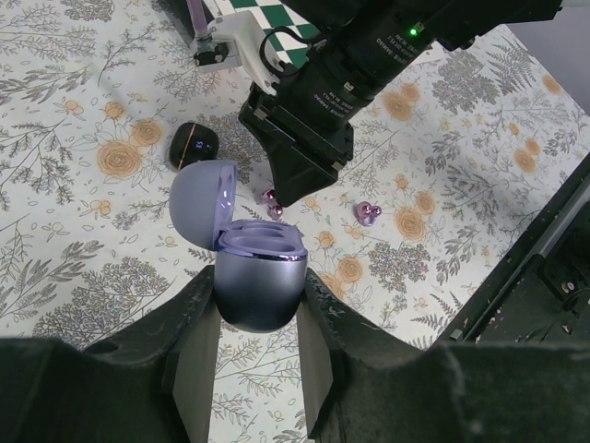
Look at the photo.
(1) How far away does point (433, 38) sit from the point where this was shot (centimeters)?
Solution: About 26.9 cm
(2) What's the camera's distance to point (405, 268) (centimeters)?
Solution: About 45.0 cm
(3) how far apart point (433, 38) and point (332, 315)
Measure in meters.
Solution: About 0.240 m
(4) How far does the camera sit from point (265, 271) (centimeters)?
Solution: About 10.8 cm
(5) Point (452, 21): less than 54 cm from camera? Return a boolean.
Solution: True
